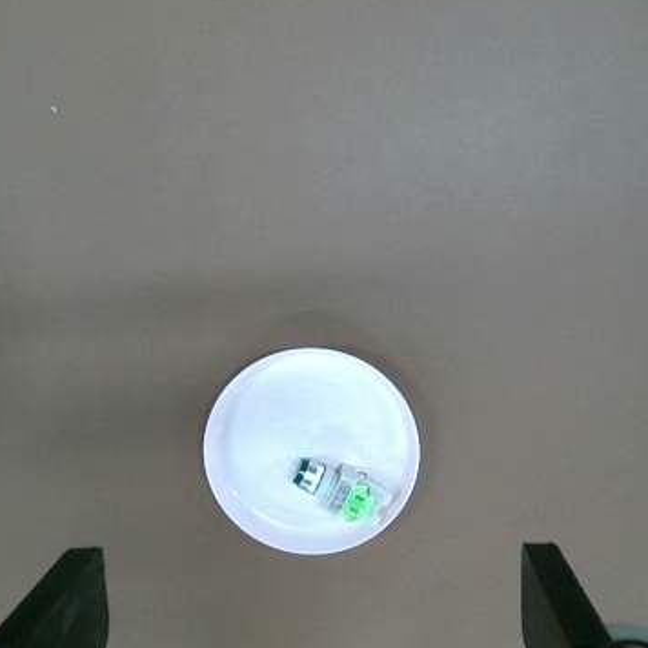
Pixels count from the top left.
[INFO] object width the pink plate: 0.186m
